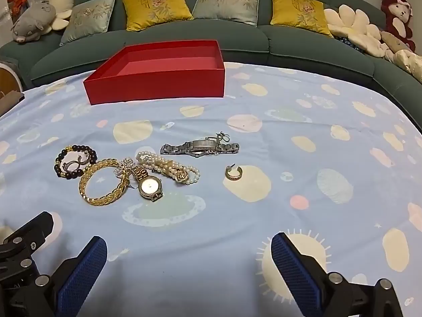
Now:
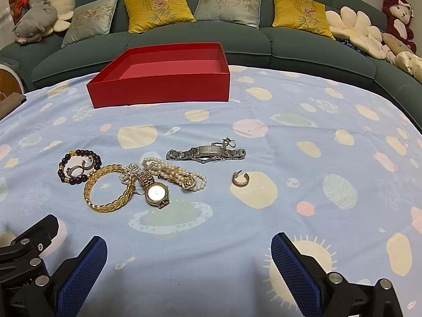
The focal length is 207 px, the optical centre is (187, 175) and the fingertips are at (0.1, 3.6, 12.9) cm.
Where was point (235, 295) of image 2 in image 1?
[228, 288]
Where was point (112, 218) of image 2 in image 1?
[106, 211]
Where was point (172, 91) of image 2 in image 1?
[168, 87]
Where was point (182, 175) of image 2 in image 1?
[175, 169]
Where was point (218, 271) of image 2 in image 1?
[210, 264]
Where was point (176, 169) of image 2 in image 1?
[170, 163]
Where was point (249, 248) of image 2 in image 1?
[242, 241]
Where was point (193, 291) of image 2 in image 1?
[185, 283]
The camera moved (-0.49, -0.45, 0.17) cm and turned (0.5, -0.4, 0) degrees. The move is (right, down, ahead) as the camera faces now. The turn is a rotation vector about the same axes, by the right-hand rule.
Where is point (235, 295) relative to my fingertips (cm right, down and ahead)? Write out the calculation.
Same point in image 1: (228, 288)
Lens distortion: too large to triangulate
Depth by eye ≈ 12.9 cm
Right of the camera ≈ 3.5 cm
Down from the camera ≈ 8.7 cm
Offset = (right, down, depth) − fingertips = (3.5, 8.7, 12.9) − (0.1, 3.6, 12.9) = (3.4, 5.1, 0.0) cm
Is that point where the fingertips would close? no
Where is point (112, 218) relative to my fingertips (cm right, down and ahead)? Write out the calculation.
Same point in image 1: (106, 211)
Lens distortion: small
Without the rotation = (106, 211) rotated by (-0.5, 0.4, 0) degrees = (108, 213)
Shift in y = 213 − 218 = -5 px, too small to triangulate
Depth by eye ≈ 18.0 cm
Right of the camera ≈ -7.0 cm
Down from the camera ≈ 4.0 cm
Offset = (right, down, depth) − fingertips = (-7.0, 4.0, 18.0) − (0.1, 3.6, 12.9) = (-7.1, 0.4, 5.1) cm
Is that point where the fingertips would close? no
